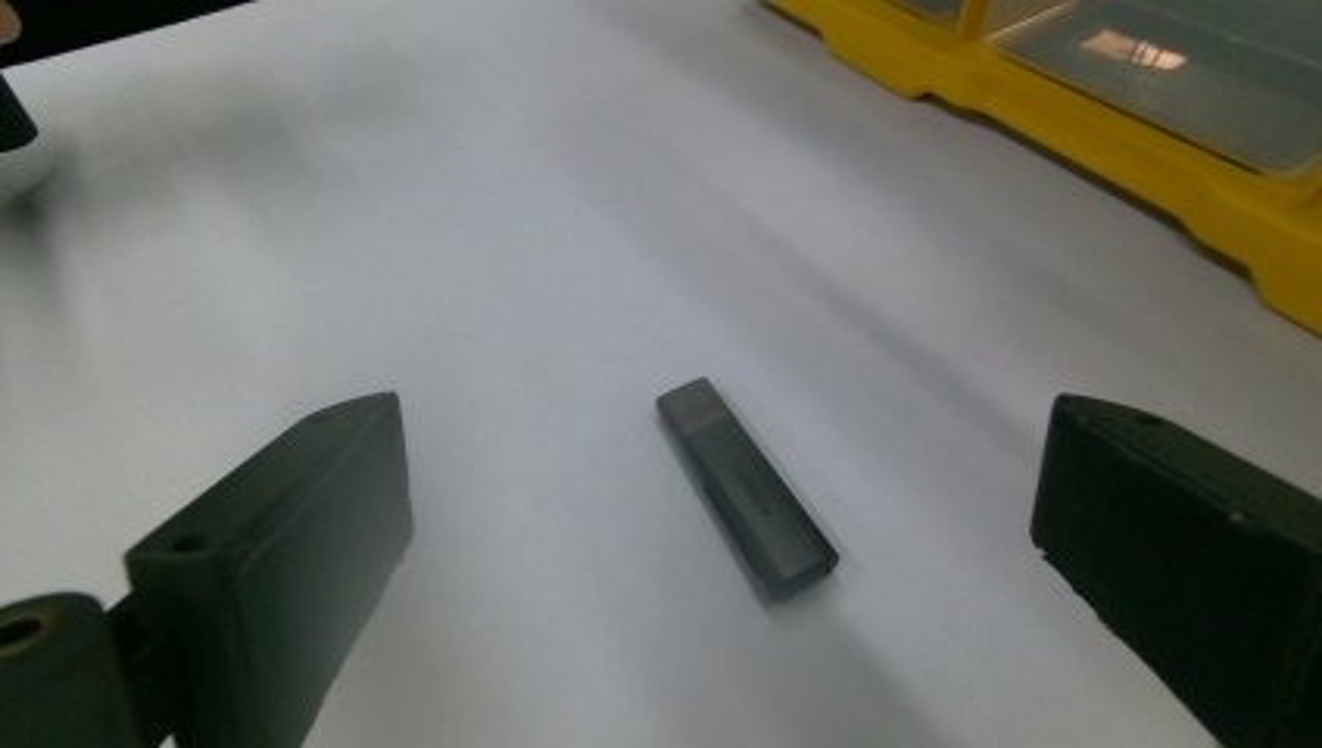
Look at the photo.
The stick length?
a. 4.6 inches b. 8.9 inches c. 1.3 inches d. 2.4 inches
d
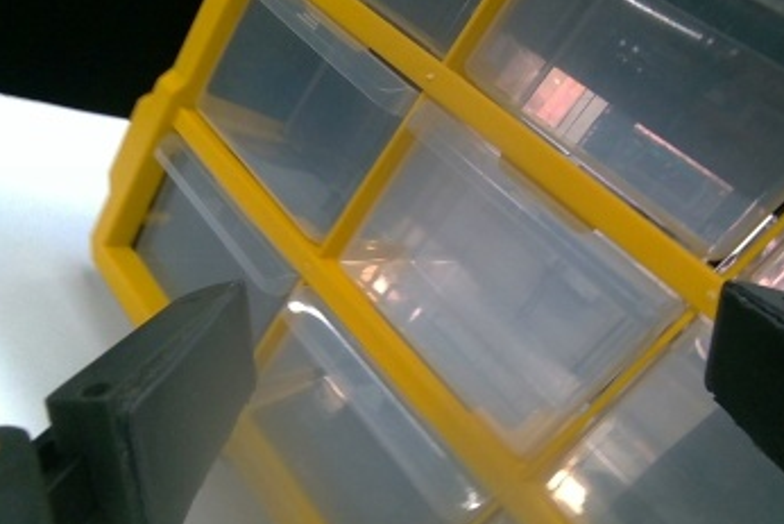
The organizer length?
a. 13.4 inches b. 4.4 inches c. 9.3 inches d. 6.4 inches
b
